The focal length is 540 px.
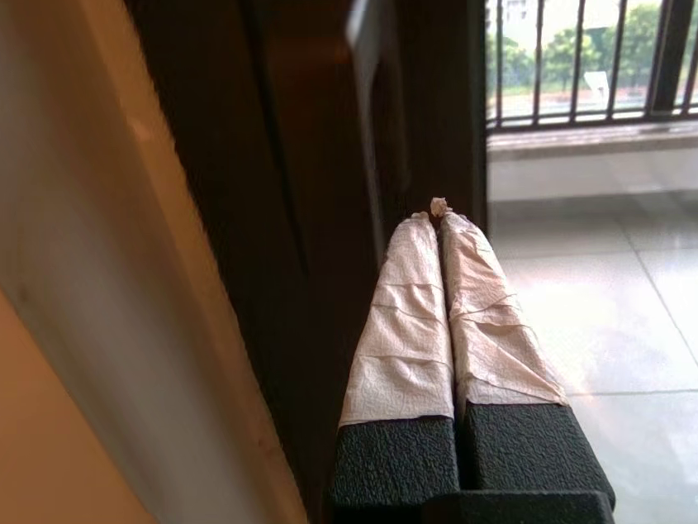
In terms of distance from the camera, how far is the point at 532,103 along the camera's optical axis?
5.450 feet

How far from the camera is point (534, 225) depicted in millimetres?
1699

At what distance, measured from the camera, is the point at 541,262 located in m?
1.569

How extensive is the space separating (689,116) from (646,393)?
0.967m

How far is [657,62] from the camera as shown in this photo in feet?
4.965

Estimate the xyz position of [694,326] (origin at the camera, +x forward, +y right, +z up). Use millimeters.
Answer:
(1296, 880, -166)

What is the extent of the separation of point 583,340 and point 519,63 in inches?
33.07

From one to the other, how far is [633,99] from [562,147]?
0.894 feet

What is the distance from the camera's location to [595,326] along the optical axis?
1.356m

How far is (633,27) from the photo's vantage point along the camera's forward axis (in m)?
1.472

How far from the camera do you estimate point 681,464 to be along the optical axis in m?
1.043

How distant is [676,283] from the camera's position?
141.6 centimetres

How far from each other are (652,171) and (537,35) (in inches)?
22.73

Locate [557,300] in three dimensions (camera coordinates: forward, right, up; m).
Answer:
(1.444, 0.577, -0.107)

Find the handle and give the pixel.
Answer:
[375,81]
